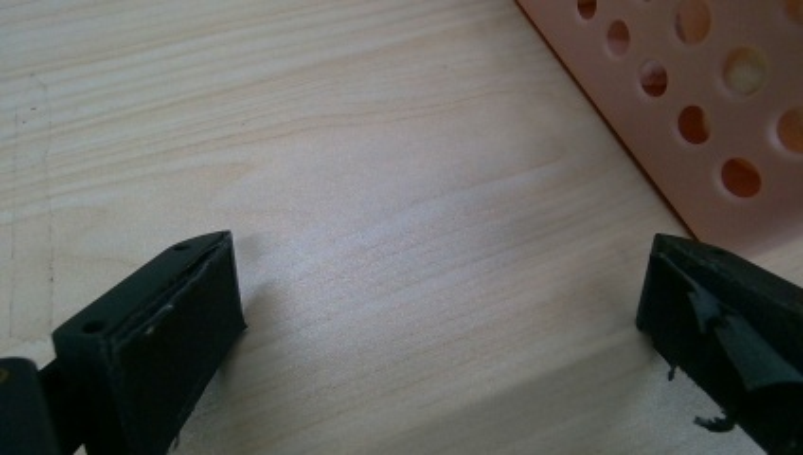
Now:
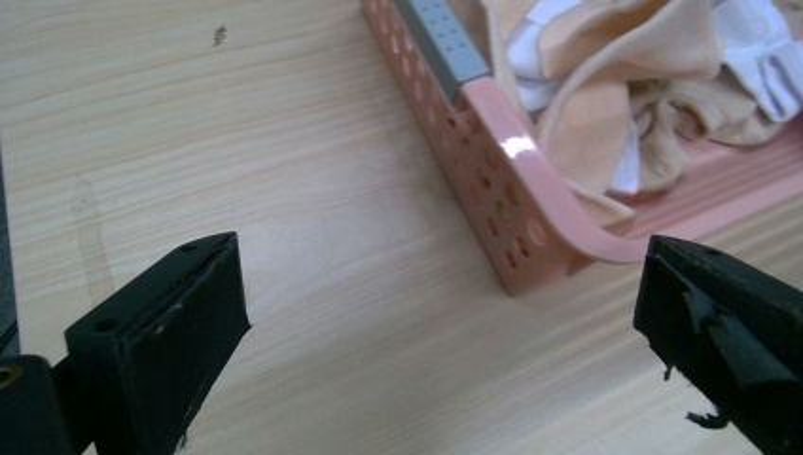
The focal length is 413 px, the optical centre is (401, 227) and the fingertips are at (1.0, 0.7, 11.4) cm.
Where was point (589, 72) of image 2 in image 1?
out of view
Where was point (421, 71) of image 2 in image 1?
out of view
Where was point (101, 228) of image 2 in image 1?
[50, 143]
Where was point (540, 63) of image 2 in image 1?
out of view
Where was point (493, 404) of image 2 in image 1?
out of view
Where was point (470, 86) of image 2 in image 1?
out of view
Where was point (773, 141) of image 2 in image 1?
out of view
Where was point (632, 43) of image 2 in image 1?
out of view
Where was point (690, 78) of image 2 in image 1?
out of view
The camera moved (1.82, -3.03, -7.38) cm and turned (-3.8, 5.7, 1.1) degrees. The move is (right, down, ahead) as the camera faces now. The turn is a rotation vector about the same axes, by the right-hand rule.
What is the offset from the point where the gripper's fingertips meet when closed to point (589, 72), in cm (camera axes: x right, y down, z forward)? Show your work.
Same point in image 1: out of view, so can't triangulate
Estimated depth ≈ 17.2 cm
Right of the camera = (x − centre x) × depth ÷ focal length = (589 − 401) × 17.2 ÷ 413 = 7.8 cm
Down from the camera = (y − centre y) × depth ÷ focal length = (72 − 227) × 17.2 ÷ 413 = -6.5 cm
From the fingertips = (right, down, depth) − fingertips = (7.8, -6.5, 17.2) − (1.0, 0.7, 11.4) = (6.8, -7.2, 5.8) cm
Between the fingers? no
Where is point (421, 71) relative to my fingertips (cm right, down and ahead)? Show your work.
Same point in image 1: out of view, so can't triangulate
Estimated depth ≈ 18.3 cm
Right of the camera = (x − centre x) × depth ÷ focal length = (421 − 401) × 18.3 ÷ 413 = 0.9 cm
Down from the camera = (y − centre y) × depth ÷ focal length = (71 − 227) × 18.3 ÷ 413 = -6.9 cm
From the fingertips = (right, down, depth) − fingertips = (0.9, -6.9, 18.3) − (1.0, 0.7, 11.4) = (-0.1, -7.6, 6.9) cm
Between the fingers? no
